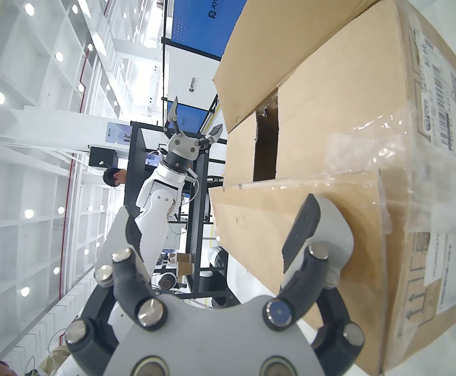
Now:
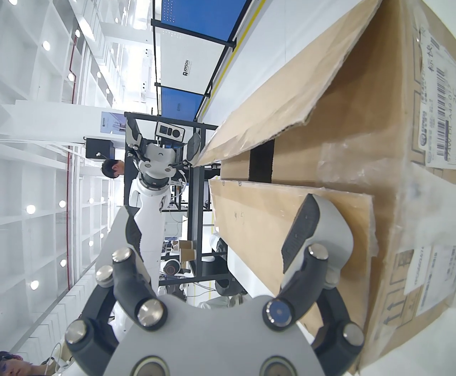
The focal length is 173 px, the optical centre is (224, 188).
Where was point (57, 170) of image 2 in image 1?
[59, 177]
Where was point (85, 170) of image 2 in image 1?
[87, 177]
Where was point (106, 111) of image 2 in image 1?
[113, 122]
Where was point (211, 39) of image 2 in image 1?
[217, 58]
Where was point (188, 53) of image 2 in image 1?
[195, 71]
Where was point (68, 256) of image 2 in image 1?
[62, 264]
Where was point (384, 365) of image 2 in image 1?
out of view
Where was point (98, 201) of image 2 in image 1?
[97, 209]
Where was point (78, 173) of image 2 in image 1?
[79, 181]
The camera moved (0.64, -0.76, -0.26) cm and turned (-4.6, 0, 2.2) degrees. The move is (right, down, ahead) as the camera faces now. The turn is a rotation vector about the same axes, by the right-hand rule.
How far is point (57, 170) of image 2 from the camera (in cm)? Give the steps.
Same point in image 1: (59, 177)
Lens distortion: too large to triangulate
Estimated depth ~ 391.1 cm
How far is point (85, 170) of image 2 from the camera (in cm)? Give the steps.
Same point in image 1: (87, 177)
Lens distortion: small
Corrected for the turn = (87, 177) rotated by (4.6, 0, -2.2) degrees = (85, 168)
Shift in y = 168 - 170 = -2 px, too small to triangulate
Estimated depth ~ 435.2 cm
